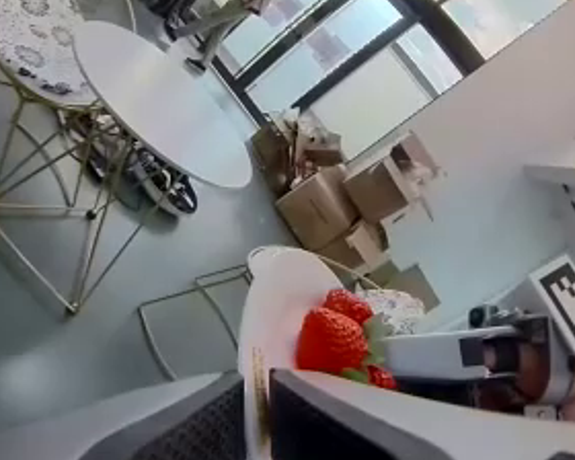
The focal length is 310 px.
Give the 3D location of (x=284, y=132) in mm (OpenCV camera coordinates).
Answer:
(-23, -1024, 3169)

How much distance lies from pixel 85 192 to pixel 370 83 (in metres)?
3.535

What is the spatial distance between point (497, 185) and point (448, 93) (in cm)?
118.1

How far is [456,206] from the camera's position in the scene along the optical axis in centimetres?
340.5

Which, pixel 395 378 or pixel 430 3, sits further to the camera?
pixel 430 3

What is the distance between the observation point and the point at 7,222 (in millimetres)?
726

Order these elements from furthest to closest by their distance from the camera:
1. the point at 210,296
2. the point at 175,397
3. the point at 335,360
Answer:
the point at 210,296 > the point at 335,360 > the point at 175,397

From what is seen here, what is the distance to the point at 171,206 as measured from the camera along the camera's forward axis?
1398mm

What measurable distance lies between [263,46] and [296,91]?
0.784 metres

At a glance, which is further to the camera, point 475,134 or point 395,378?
point 475,134

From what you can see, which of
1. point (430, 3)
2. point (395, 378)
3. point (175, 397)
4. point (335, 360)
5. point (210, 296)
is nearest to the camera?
point (175, 397)

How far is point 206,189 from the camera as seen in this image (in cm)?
195.4

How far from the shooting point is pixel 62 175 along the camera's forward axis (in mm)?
1004

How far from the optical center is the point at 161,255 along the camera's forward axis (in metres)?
1.256

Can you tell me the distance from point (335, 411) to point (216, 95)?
3813mm

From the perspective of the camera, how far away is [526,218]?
10.553ft

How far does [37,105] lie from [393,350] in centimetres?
156.0

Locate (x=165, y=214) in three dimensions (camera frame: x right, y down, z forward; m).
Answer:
(-0.591, -0.074, 1.431)

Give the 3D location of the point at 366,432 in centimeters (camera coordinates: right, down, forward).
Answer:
(2.0, 4.9, 6.7)

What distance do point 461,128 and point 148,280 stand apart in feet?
11.559

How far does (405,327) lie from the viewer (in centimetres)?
80.7

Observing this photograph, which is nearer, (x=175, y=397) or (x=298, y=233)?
(x=175, y=397)

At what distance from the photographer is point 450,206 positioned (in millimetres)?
3422
